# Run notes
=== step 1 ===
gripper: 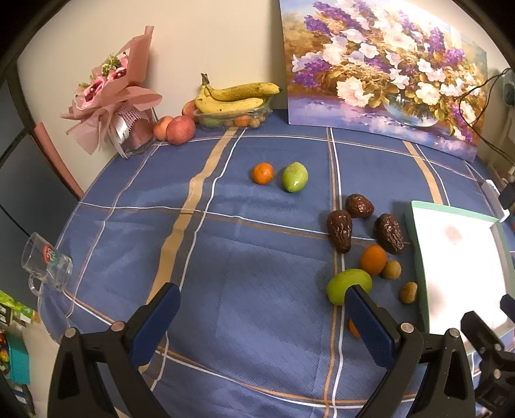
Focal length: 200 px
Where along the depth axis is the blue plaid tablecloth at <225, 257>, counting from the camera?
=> I'd estimate 24.5 centimeters.
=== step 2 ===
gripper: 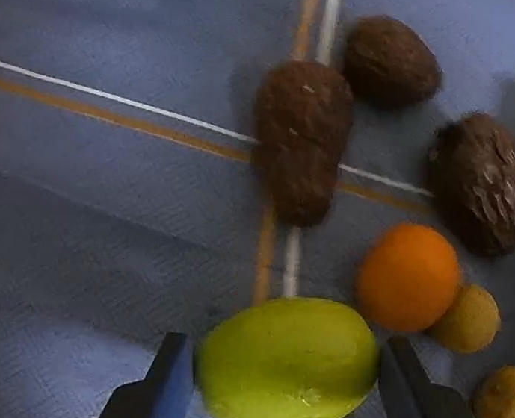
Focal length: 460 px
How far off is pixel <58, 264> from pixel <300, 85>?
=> Roughly 9.5 centimeters in a straight line.
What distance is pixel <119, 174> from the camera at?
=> 14.8 centimeters or so.
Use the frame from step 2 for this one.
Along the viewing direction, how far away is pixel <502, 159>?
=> Roughly 14.8 centimeters.
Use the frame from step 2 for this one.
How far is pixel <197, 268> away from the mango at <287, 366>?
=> Roughly 4.9 centimeters in a straight line.
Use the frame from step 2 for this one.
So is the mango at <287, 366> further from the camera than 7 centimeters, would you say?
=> Yes
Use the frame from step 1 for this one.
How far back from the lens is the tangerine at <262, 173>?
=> Somewhere near 29.5 centimeters.
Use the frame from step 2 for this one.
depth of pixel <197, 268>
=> It's roughly 14.5 centimeters from the lens.
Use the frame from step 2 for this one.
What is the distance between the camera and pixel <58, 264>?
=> It's about 13.6 centimeters away.
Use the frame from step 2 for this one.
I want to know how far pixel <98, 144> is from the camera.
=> Roughly 14.9 centimeters from the viewpoint.
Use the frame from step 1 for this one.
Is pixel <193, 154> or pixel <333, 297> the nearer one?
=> Pixel <333, 297> is closer to the camera.
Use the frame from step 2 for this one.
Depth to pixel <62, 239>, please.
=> It's about 13.8 centimeters away.
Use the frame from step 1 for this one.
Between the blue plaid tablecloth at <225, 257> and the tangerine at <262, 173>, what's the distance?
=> Looks like 13.8 centimeters.
